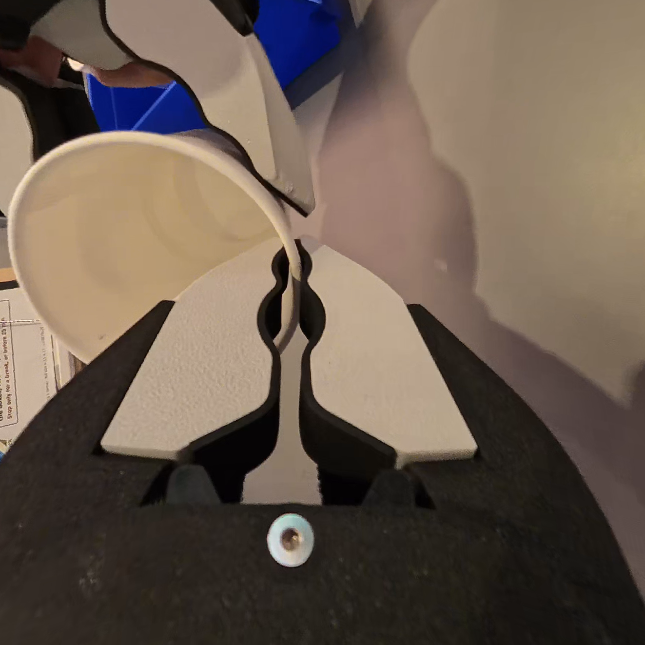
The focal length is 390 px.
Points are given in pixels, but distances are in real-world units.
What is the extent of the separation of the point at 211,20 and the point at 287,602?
0.126 meters

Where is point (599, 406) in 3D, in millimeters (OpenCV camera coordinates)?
(152, 43, 238)

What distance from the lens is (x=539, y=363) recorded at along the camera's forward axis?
0.253m

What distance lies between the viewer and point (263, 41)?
27.4 cm

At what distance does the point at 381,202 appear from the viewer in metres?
0.304

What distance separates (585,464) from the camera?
0.247 m

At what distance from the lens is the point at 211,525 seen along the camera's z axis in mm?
54

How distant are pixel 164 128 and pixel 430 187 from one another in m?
0.262

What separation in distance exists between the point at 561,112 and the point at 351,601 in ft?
0.886

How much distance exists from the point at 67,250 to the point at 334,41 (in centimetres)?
29.6

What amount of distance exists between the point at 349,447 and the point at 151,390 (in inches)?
1.47

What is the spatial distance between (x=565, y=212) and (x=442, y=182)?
0.078m

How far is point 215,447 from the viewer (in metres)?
0.068

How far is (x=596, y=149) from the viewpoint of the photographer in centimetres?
21.8

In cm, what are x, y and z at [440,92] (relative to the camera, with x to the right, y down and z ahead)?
(8.4, -16.5, 26.4)

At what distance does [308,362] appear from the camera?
0.083 metres

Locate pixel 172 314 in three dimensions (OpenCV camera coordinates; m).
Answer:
(-0.035, -0.003, 0.090)

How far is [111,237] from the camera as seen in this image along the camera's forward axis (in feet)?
0.423
